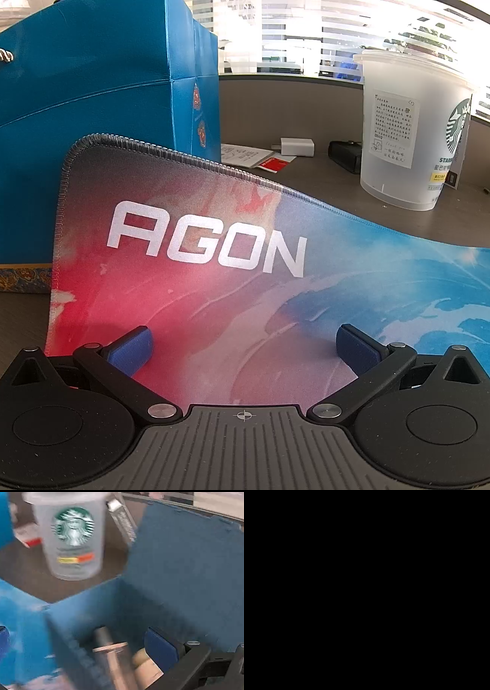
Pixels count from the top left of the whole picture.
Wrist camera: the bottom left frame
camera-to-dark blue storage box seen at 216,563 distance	227 mm
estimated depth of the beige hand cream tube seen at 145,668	266 mm
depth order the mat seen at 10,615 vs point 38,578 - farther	Point 38,578
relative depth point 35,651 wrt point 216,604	102 mm
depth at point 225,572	221 mm
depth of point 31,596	428 mm
